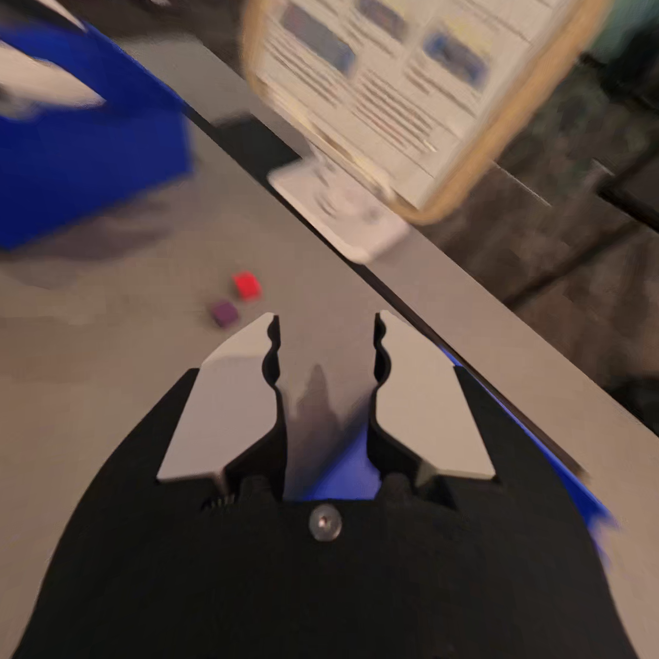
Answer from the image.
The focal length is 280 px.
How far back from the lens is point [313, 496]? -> about 25.6 cm
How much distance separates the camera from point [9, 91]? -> about 17.1 cm
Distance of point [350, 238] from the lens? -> about 47.5 cm
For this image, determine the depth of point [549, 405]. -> about 42.5 cm
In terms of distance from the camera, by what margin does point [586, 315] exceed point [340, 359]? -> about 128.9 cm
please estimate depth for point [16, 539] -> about 23.4 cm
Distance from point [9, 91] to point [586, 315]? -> about 229.9 cm
